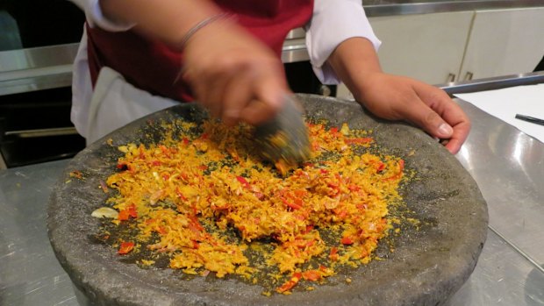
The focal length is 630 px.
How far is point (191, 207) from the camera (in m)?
0.733
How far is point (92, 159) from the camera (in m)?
0.785
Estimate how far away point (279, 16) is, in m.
0.959
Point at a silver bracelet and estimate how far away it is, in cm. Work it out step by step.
Position in the image: (202, 25)
Opposite edges: (181, 43), (225, 12)
Apparent span = √((225 − 181)² + (43 − 12)²) = 54 px
Physical span ≈ 6.0 cm
Depth = focal length × physical span / apparent span = 630 × 6.0 / 54 = 70.0 cm
